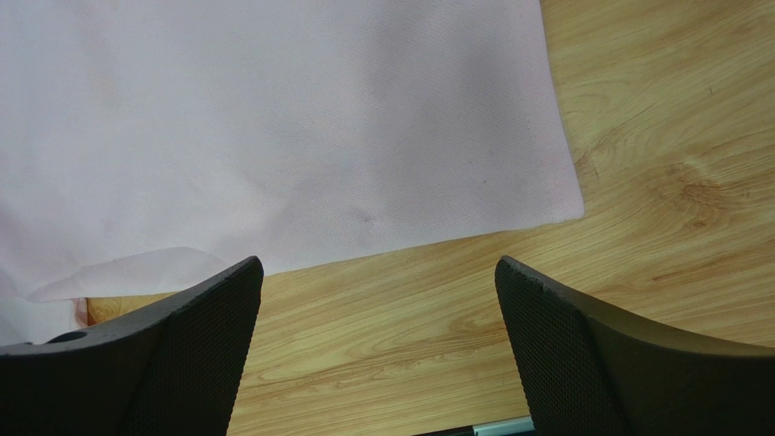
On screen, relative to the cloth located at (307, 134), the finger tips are lower.
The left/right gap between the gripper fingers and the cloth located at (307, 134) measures 0.043 m left.
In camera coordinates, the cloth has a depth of 0.229 m.
